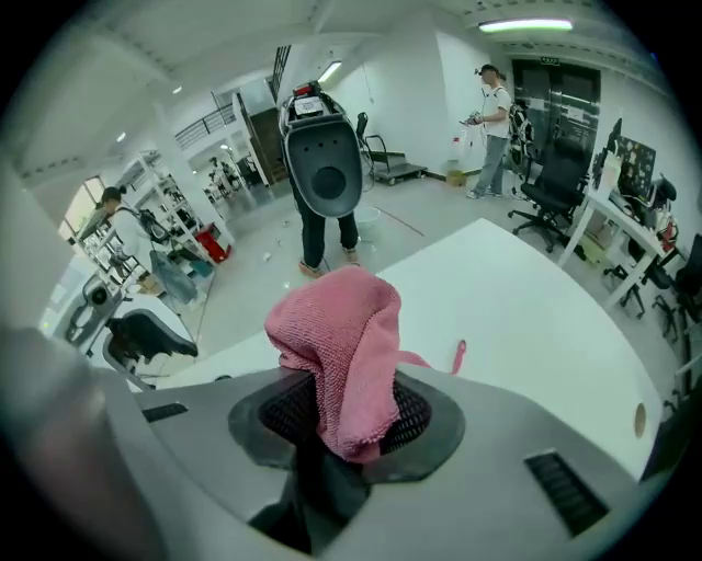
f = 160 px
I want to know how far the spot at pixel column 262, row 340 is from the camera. approximately 9.2 inches
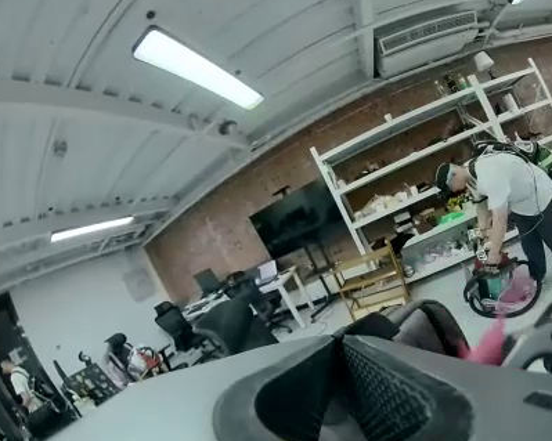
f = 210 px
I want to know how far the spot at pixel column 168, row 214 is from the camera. approximately 171.7 inches
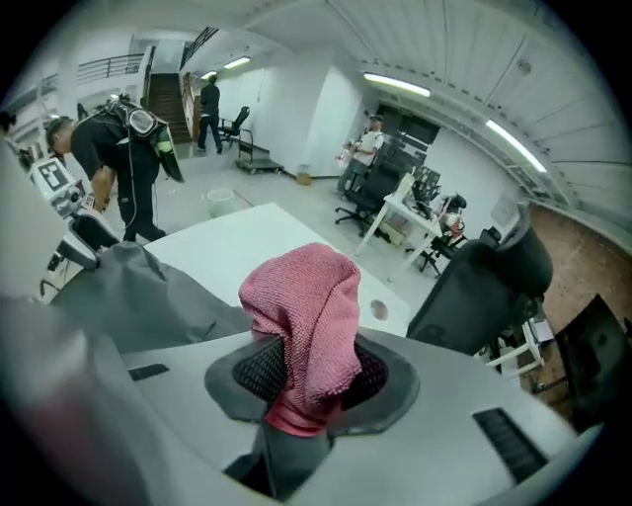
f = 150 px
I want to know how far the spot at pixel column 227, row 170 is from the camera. approximately 99.7 inches
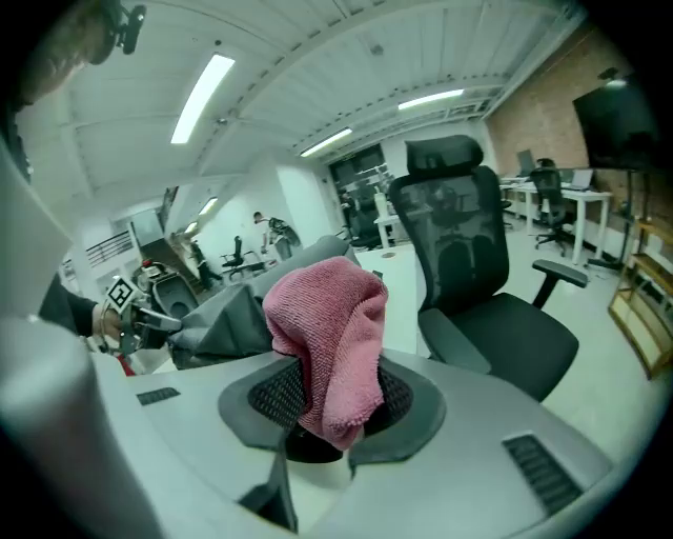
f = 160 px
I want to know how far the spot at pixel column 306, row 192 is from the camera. approximately 153.7 inches
